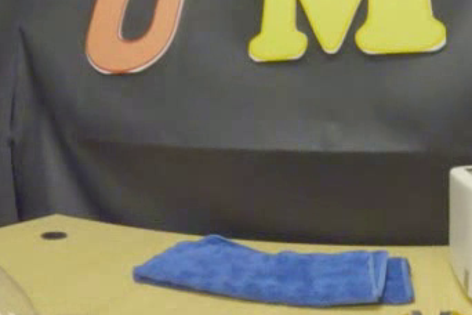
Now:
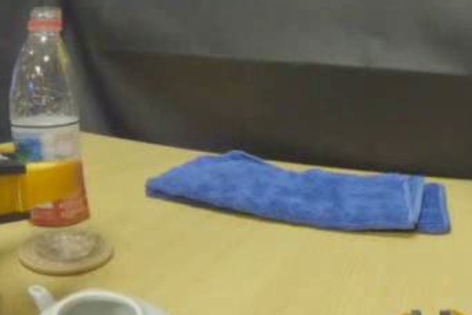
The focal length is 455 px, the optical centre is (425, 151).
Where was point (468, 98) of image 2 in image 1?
[425, 171]
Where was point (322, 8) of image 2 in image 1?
[279, 95]
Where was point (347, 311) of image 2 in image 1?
out of view
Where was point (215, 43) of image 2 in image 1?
[184, 129]
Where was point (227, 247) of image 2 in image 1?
out of view
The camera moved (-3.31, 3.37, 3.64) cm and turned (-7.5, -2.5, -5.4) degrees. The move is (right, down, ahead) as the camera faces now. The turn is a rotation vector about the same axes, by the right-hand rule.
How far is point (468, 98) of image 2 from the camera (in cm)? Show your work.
In image 1: (425, 171)
Lens distortion: too large to triangulate
Depth ≈ 70.1 cm
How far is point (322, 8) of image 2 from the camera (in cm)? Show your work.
In image 1: (279, 95)
Lens distortion: too large to triangulate
Depth ≈ 71.9 cm
